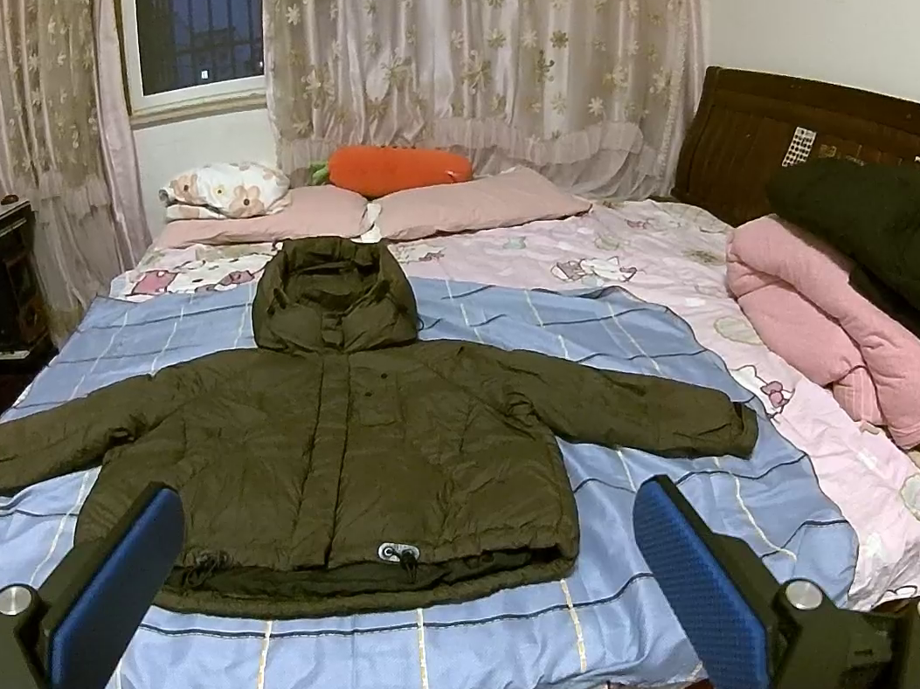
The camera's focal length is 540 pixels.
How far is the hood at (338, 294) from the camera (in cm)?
102.1
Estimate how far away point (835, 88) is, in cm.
111.9
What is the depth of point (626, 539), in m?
0.54
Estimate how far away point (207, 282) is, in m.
1.33
